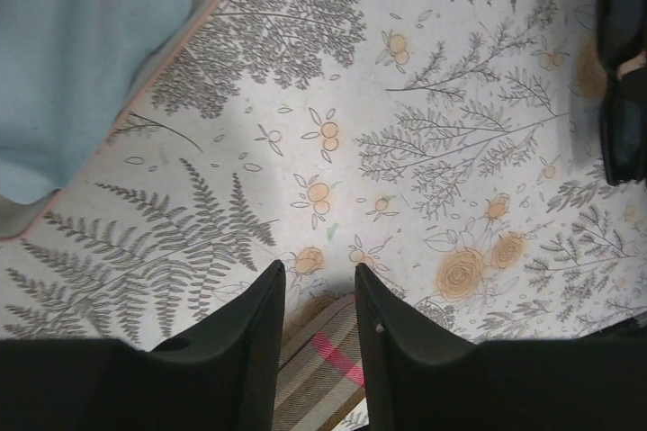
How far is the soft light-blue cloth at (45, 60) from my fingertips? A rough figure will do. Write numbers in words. Six inches.
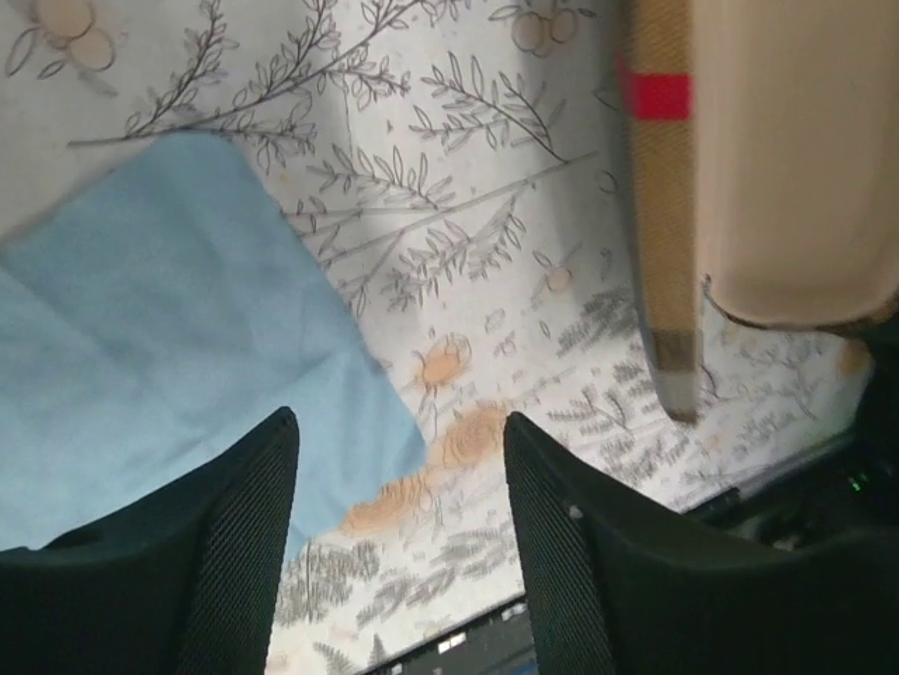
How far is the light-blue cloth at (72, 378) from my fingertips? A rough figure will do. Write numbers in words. Three inches.
